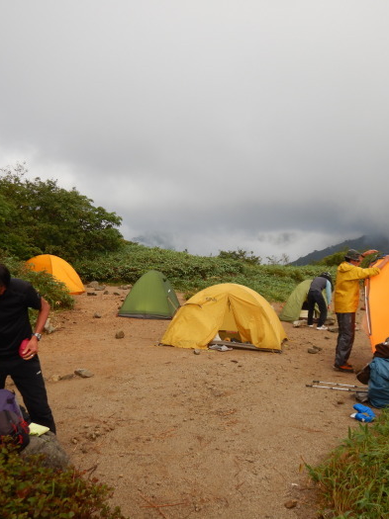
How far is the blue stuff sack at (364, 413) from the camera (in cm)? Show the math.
Endpoints: (352, 407), (376, 416)
Actual size ≈ 31.0 cm
Size in the image = √((376 - 352)² + (416 - 407)²) = 26 px
Focal length ≈ 360 px
Distance from the camera = focal length × actual size / size in the image = 360 × 31.0 / 26 = 429.2 cm
